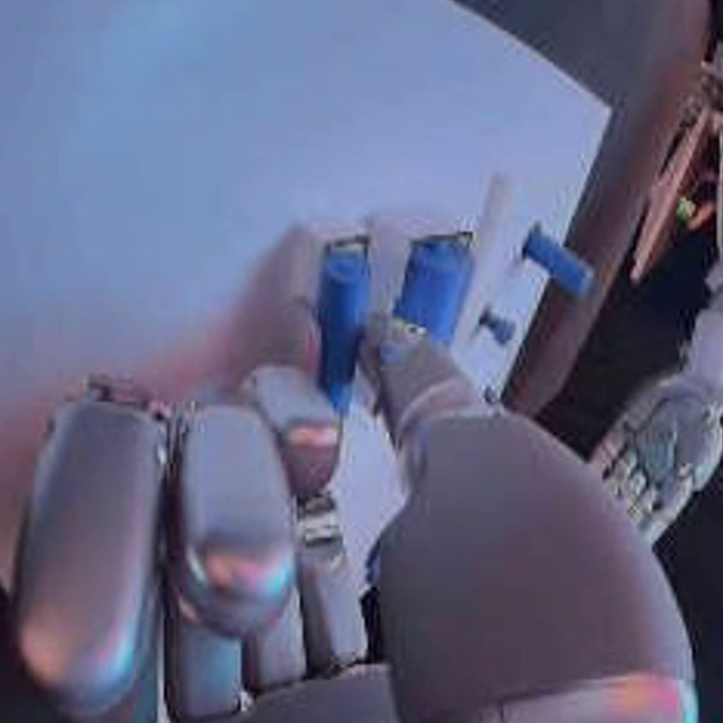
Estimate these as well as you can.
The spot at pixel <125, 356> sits 9.9 centimetres from the camera.
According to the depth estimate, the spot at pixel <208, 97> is 8.7 centimetres from the camera.
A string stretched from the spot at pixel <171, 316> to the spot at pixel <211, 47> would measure 5.5 centimetres.
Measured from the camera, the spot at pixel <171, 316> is 10.6 centimetres away.
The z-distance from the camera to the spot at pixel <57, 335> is 8.3 centimetres.
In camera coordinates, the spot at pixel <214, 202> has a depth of 10.1 centimetres.
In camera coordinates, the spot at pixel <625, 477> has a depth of 34.1 centimetres.
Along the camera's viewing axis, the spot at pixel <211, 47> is 8.2 centimetres out.
